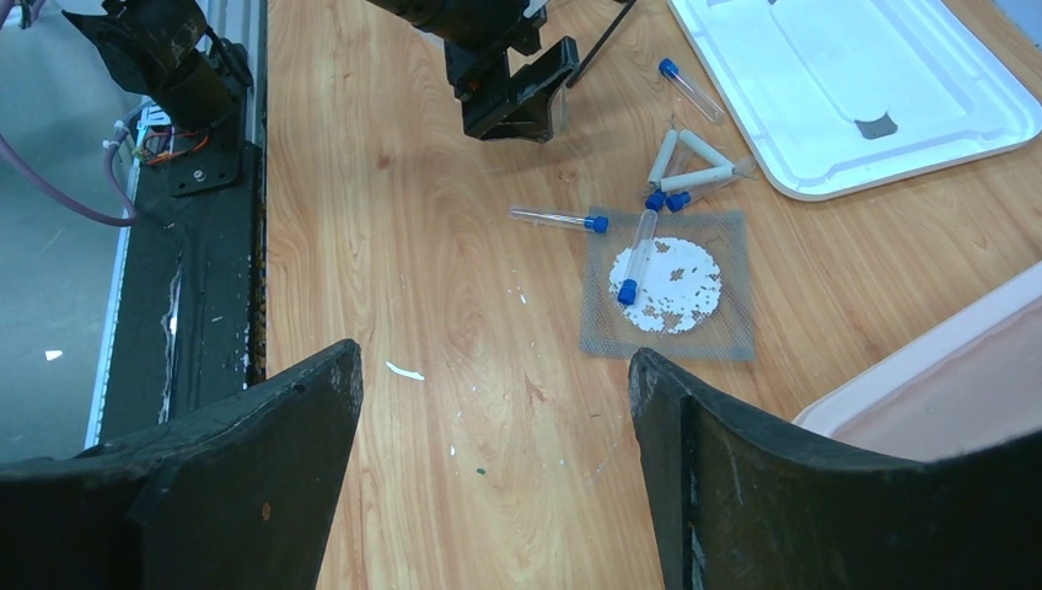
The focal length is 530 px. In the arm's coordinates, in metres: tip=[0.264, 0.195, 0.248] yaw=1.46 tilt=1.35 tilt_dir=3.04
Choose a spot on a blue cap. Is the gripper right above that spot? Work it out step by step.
Blue cap: at (627, 294)
Where the gripper would land: (534, 474)
Offset right in the image: about 0.073 m
Offset up in the image: about 0.126 m
Image right, in the arm's axes = (cos(yaw), sin(yaw)) = (cos(1.46), sin(1.46)) = (0.111, 0.994)
Image up, in the arm's axes = (-sin(yaw), cos(yaw)) = (-0.994, 0.111)
Move = offset right * image right + offset up * image up = 0.073 * (0.111, 0.994) + 0.126 * (-0.994, 0.111) = (-0.117, 0.087) m
New position = tip + move = (0.264, 0.195) + (-0.117, 0.087) = (0.147, 0.282) m
Distance to move = sqrt((-0.117)^2 + 0.087^2) = 0.146 m
Lined up (within 0.02 m)? 0.146 >= 0.02, so no
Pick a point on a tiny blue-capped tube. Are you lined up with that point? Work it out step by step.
Tiny blue-capped tube: at (682, 80)
Where the gripper would land: (534, 474)
Offset right in the image: about 0.146 m
Offset up in the image: about 0.345 m
Image right, in the arm's axes = (cos(yaw), sin(yaw)) = (cos(1.46), sin(1.46)) = (0.111, 0.994)
Image up, in the arm's axes = (-sin(yaw), cos(yaw)) = (-0.994, 0.111)
Move = offset right * image right + offset up * image up = 0.146 * (0.111, 0.994) + 0.345 * (-0.994, 0.111) = (-0.327, 0.183) m
New position = tip + move = (0.264, 0.195) + (-0.327, 0.183) = (-0.063, 0.378) m
Distance to move = sqrt((-0.327)^2 + 0.183^2) = 0.375 m
Lined up (within 0.02 m)? 0.375 >= 0.02, so no
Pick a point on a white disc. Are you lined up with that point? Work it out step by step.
White disc: at (678, 289)
Where the gripper would land: (534, 474)
Offset right in the image: about 0.112 m
Offset up in the image: about 0.131 m
Image right, in the arm's axes = (cos(yaw), sin(yaw)) = (cos(1.46), sin(1.46)) = (0.111, 0.994)
Image up, in the arm's axes = (-sin(yaw), cos(yaw)) = (-0.994, 0.111)
Move = offset right * image right + offset up * image up = 0.112 * (0.111, 0.994) + 0.131 * (-0.994, 0.111) = (-0.118, 0.126) m
New position = tip + move = (0.264, 0.195) + (-0.118, 0.126) = (0.146, 0.321) m
Distance to move = sqrt((-0.118)^2 + 0.126^2) = 0.173 m
Lined up (within 0.02 m)? 0.173 >= 0.02, so no
